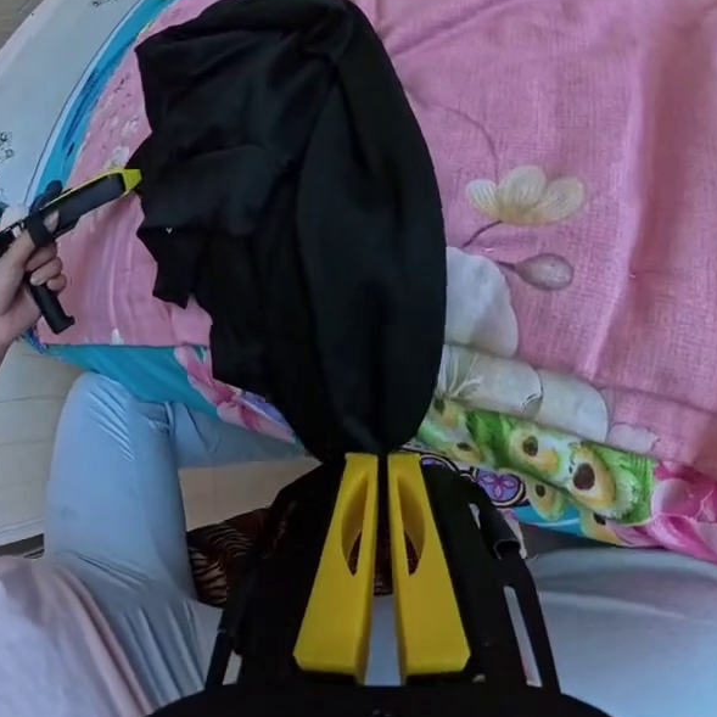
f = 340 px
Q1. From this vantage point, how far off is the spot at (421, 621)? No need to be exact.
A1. about 0.05 meters

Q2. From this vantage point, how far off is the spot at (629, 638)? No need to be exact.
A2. about 0.09 meters

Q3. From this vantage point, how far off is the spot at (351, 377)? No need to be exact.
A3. about 0.12 meters

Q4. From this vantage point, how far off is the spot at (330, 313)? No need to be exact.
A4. about 0.12 meters

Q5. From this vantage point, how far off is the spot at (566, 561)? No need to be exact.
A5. about 0.15 meters

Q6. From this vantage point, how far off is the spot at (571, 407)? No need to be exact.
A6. about 0.11 meters

